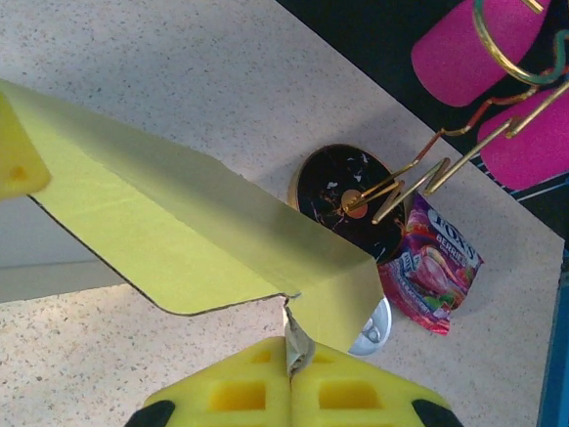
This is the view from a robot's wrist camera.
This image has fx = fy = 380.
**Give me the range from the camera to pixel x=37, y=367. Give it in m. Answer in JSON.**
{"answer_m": 0.308}

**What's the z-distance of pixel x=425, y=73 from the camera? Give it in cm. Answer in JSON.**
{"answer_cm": 37.3}

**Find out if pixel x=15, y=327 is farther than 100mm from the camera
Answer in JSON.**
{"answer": true}

